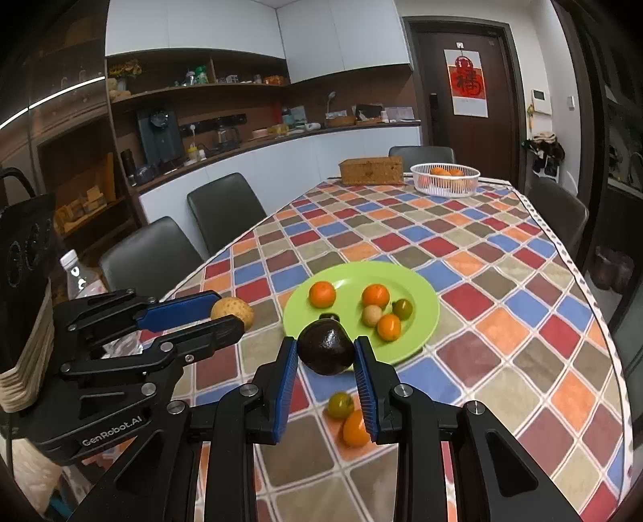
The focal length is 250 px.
A gripper closing on the dark avocado @ (324, 347) needs an opening of about 2.4cm.
The camera depth at the green fruit @ (340, 404) is 22.0cm.
The distance between the lens and the dark avocado @ (324, 347) is 11.0cm.
The nearer to the camera, of the green plate @ (349, 278) and the white slotted basket @ (429, 184), is the green plate.
